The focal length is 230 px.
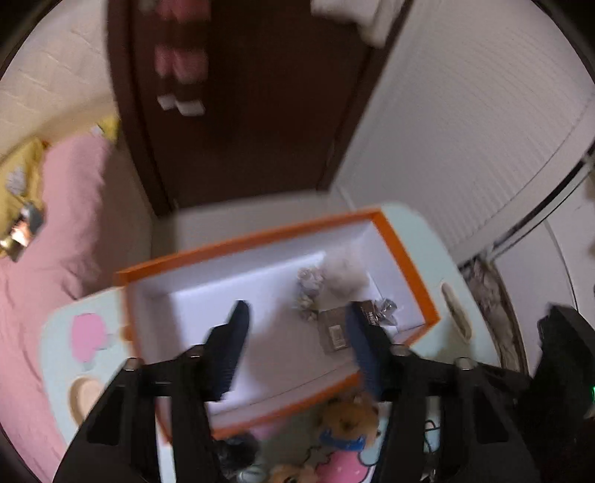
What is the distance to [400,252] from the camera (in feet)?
0.700

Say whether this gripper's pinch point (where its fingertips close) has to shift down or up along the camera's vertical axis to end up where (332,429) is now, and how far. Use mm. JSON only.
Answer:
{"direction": "down", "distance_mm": 114}

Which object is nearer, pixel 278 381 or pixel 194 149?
pixel 278 381

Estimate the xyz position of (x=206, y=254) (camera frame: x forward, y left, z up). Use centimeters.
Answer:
(18.0, 7.3, -0.5)

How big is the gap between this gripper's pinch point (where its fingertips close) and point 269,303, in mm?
101

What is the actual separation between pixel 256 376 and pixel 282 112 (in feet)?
2.437

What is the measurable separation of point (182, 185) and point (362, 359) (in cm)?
88.3

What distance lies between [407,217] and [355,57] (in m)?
0.578

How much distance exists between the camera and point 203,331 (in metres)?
0.194

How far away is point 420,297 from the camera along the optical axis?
0.646 feet

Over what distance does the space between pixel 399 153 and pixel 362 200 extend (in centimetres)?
25.4

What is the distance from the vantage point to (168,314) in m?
0.192

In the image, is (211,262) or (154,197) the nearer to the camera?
(211,262)

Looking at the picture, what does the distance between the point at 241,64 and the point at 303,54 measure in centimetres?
18.2

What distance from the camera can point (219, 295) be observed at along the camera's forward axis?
0.217 metres

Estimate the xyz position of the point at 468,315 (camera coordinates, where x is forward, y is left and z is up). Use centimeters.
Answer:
(27.6, -27.7, -10.7)

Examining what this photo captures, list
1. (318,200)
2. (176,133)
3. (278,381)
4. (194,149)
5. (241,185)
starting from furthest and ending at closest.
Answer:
(318,200)
(241,185)
(194,149)
(176,133)
(278,381)

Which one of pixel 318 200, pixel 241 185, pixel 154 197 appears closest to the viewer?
pixel 154 197

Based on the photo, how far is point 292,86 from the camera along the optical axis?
0.582 m

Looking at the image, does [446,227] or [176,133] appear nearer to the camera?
[446,227]

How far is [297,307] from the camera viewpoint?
230mm

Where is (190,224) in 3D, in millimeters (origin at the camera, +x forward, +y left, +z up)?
(890, 437, 99)

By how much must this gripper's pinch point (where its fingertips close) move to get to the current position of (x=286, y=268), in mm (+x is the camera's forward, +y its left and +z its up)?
(119, 9, 13)

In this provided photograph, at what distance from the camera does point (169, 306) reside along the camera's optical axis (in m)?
0.196

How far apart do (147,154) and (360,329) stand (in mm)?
790

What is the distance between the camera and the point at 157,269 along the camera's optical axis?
0.550 ft

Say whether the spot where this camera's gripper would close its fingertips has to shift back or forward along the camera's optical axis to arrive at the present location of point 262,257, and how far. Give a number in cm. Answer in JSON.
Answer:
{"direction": "forward", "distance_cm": 9.1}
